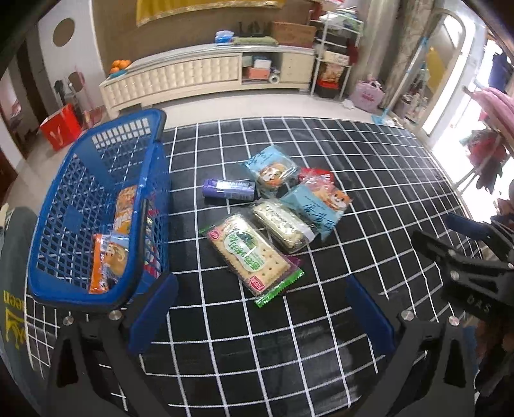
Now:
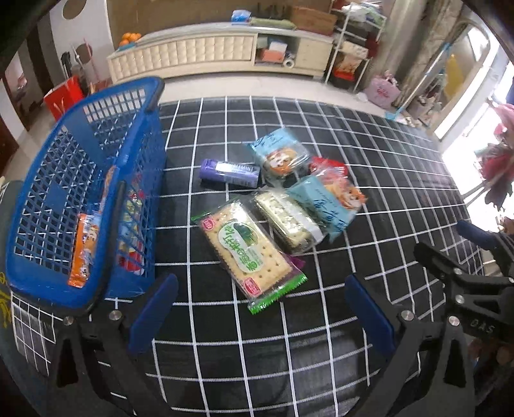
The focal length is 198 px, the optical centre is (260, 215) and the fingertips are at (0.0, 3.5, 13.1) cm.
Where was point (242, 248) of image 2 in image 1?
[245, 252]
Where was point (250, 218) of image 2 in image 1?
[250, 226]
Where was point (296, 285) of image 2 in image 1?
[295, 279]
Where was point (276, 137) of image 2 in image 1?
[266, 154]
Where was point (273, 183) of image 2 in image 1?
[268, 195]
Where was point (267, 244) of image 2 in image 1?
[266, 247]
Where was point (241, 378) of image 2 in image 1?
[254, 370]
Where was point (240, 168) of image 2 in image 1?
[238, 185]
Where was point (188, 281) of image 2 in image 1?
[201, 285]
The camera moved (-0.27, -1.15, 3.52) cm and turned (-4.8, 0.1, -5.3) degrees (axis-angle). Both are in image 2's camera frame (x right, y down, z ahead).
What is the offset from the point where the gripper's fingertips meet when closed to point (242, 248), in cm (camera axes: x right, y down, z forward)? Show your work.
Match in image 1: (245, 252)
Lens distortion: small
With the camera's turn undone = (245, 252) rotated by (4.8, -0.1, 5.3) degrees = (242, 234)
Disparity in y = 234 - 248 = -14 px
Pixels from centre = 234 - 215 = 19 px
Depth = (focal length * move down - pixels from centre * move ahead) / disparity = (198 * (-1.15) - 19 * 3.52) / (-14) = (-227.7 - 66.88) / (-14) = -294.58 / (-14) = 21.0 cm
Right of the camera = (x - centre x) * depth / focal length = (242 - 260) * 21.0 / 198 = -1.9 cm
Down from the camera = (y - centre y) * depth / focal length = (248 - 215) * 21.0 / 198 = 3.5 cm
Offset = (right, down, depth) - fingertips = (-1.9, 3.5, 21.0) - (0.0, 3.5, 13.1) = (-1.9, 0.0, 7.9) cm
Between the fingers? no
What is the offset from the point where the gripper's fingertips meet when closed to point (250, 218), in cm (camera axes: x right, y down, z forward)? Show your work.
Match in image 1: (250, 226)
Lens distortion: too large to triangulate
Depth ~ 22.3 cm
Right of the camera = (x - centre x) * depth / focal length = (250 - 260) * 22.3 / 198 = -1.1 cm
Down from the camera = (y - centre y) * depth / focal length = (218 - 215) * 22.3 / 198 = 0.3 cm
Offset = (right, down, depth) - fingertips = (-1.1, 0.3, 22.3) - (0.0, 3.5, 13.1) = (-1.1, -3.2, 9.2) cm
Between the fingers? no
